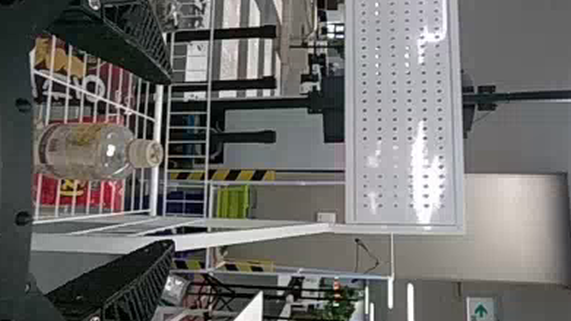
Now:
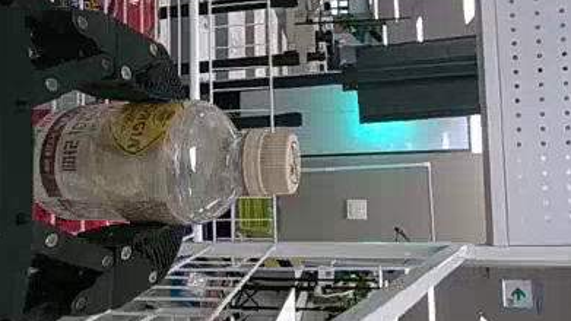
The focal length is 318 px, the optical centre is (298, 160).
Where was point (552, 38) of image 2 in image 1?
[387, 91]
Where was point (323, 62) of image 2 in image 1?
[316, 83]
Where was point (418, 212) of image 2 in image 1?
hidden
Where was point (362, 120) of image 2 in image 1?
[326, 140]
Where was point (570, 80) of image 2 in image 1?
[396, 118]
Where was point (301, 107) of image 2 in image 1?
[277, 126]
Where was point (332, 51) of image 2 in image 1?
[325, 74]
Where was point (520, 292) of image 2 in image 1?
[483, 309]
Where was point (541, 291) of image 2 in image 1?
[501, 308]
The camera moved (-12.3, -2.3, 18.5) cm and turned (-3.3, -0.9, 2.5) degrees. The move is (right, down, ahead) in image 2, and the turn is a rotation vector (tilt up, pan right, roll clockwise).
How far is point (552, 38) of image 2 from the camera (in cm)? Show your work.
Same point in image 1: (387, 91)
Lens distortion: small
Without the rotation = (387, 91) rotated by (3.3, 0.9, -2.5) degrees = (390, 67)
Parallax in x = 390 − 552 = -162 px
Pixels from centre = 390 − 298 = 92 px
Depth = (focal length × move right − pixels from centre × move ahead) ÷ parallax = (318 × (-12.3) − 92 × 18.5) ÷ (-162) = (-3911.4 − 1702) ÷ (-162) = -5613.4 ÷ (-162) = 34.7 cm
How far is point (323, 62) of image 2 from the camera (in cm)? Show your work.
Same point in image 1: (316, 83)
Lens distortion: small
Without the rotation = (316, 83) rotated by (3.3, 0.9, -2.5) degrees = (318, 62)
Parallax in x = 318 − 323 = -5 px, too small to triangulate
Estimated depth ≈ 830.7 cm
